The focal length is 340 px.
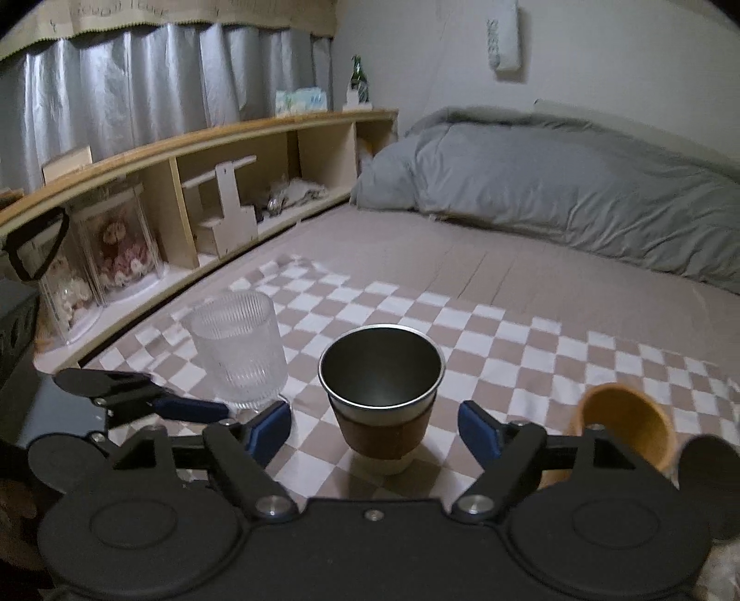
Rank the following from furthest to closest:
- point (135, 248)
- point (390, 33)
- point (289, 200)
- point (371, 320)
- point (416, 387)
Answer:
1. point (390, 33)
2. point (289, 200)
3. point (135, 248)
4. point (371, 320)
5. point (416, 387)

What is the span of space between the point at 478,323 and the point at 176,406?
0.360m

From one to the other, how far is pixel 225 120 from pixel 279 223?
44.7cm

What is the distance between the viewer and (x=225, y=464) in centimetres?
6.8

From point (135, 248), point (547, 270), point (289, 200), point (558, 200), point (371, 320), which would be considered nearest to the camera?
point (371, 320)

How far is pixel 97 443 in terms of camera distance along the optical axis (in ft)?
0.384

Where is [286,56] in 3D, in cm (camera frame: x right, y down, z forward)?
(-35.2, -101.5, 100.6)

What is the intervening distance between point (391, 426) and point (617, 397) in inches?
5.79

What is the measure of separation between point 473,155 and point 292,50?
832 millimetres

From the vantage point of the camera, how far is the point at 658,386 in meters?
0.305

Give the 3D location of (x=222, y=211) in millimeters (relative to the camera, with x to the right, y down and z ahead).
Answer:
(-346, -242, 689)

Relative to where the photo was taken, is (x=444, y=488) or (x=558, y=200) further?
(x=558, y=200)

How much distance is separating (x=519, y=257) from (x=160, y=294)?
2.721 feet

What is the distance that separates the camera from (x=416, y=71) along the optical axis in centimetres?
113.0

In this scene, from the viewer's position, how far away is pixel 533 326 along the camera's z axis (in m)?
0.421

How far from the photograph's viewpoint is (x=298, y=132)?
1.138 meters

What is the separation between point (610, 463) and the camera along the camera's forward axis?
7.0 cm

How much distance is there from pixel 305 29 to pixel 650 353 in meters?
1.535

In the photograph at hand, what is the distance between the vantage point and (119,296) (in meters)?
0.574

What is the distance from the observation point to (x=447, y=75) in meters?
1.089

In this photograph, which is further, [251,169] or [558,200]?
[251,169]

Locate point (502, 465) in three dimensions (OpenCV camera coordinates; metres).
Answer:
(0.028, 0.033, 0.070)

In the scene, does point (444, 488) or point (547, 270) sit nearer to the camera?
point (444, 488)
